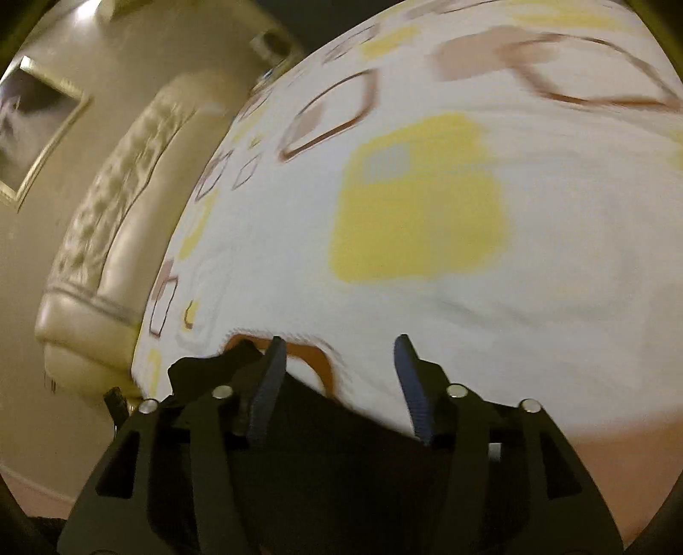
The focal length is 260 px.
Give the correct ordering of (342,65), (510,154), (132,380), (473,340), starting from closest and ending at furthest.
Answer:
1. (473,340)
2. (510,154)
3. (342,65)
4. (132,380)

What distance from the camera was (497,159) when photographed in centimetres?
18.5

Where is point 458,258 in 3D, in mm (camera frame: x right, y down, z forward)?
(88, -13, 184)

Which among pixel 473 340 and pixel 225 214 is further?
pixel 225 214

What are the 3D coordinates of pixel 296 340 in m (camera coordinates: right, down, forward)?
(-0.046, 0.067, 0.266)

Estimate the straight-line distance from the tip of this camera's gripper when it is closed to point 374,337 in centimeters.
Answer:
8.4

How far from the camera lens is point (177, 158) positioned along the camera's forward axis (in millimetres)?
1079

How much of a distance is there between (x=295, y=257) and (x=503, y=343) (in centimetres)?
25.3

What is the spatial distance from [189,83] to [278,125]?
1216 millimetres

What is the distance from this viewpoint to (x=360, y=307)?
0.23 metres

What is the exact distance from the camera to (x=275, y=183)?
468mm

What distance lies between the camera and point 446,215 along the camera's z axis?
0.20m

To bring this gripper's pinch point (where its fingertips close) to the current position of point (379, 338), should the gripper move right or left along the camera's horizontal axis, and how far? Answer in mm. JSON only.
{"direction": "right", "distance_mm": 29}

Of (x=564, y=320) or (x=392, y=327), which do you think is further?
(x=392, y=327)

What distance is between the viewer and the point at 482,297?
161 mm

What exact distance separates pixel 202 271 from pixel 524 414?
25.47 inches

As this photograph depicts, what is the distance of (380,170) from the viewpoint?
281 millimetres

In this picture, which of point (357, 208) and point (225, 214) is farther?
point (225, 214)

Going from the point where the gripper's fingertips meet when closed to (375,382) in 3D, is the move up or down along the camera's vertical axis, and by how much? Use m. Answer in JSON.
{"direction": "down", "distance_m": 0.046}

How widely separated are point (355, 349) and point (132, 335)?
111.0 centimetres

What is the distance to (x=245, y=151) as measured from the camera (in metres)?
0.78

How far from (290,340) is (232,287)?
200 millimetres

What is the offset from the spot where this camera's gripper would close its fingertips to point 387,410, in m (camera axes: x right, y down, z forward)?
(0.034, 0.063, 0.046)

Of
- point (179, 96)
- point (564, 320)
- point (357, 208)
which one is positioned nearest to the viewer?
point (564, 320)

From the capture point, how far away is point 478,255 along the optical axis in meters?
0.17

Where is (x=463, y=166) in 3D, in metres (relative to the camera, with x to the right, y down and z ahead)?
(0.113, -0.100, 0.207)

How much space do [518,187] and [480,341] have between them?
0.405ft
